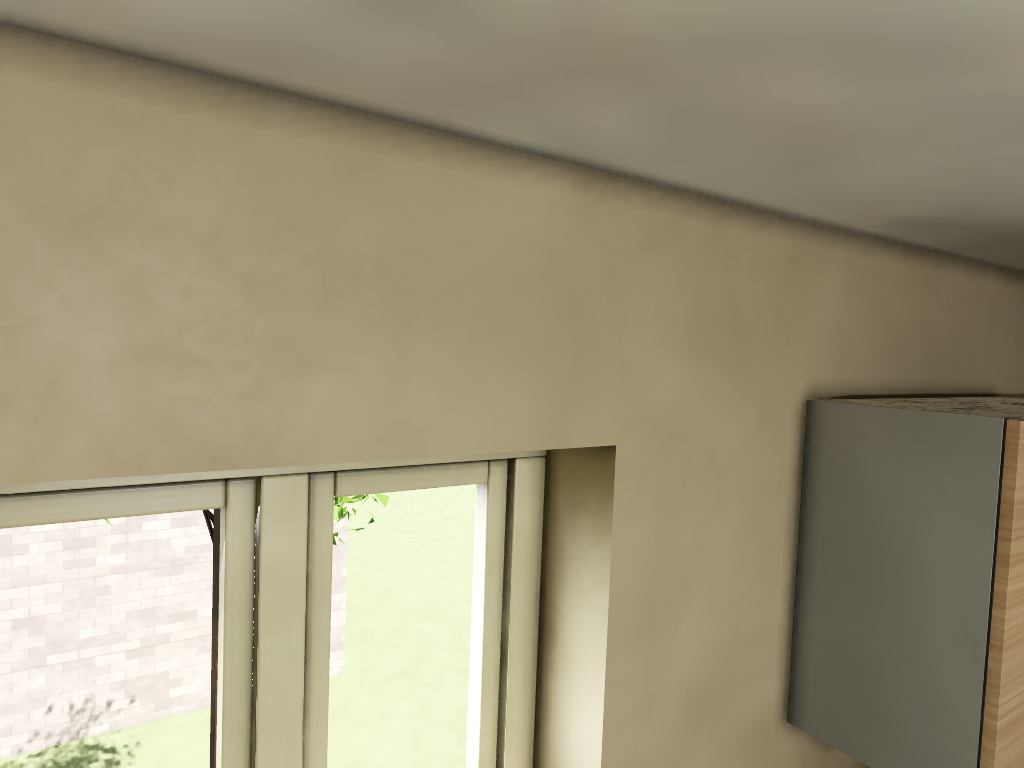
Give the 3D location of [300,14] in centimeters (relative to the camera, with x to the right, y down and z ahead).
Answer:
(-15.7, -27.5, 48.6)

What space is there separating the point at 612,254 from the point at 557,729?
0.734m

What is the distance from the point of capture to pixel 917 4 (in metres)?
0.440

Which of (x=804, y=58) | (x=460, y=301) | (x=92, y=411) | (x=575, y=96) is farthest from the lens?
(x=460, y=301)

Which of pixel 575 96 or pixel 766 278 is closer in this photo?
pixel 575 96

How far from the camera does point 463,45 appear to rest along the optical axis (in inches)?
20.70

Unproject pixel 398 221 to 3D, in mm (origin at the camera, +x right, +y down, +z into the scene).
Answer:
(-124, -178, 716)

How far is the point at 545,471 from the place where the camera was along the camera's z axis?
3.461 ft

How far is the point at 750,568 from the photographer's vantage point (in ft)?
3.633

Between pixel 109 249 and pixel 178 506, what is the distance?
1.092ft

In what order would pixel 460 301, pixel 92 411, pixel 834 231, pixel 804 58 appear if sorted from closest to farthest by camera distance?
1. pixel 804 58
2. pixel 92 411
3. pixel 460 301
4. pixel 834 231

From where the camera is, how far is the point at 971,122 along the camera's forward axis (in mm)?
648

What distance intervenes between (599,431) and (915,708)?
2.214 feet

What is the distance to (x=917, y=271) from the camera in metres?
1.357

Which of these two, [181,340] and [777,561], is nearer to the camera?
[181,340]

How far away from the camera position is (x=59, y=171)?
547 millimetres

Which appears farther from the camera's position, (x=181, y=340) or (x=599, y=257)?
(x=599, y=257)

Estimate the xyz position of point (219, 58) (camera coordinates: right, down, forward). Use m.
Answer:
(-0.254, -0.283, 0.568)

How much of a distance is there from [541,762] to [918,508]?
0.718 meters

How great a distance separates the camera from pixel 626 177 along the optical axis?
896mm

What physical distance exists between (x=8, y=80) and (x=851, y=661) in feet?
4.362

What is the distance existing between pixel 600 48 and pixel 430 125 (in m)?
0.254

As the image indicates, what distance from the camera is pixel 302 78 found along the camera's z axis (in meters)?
0.604
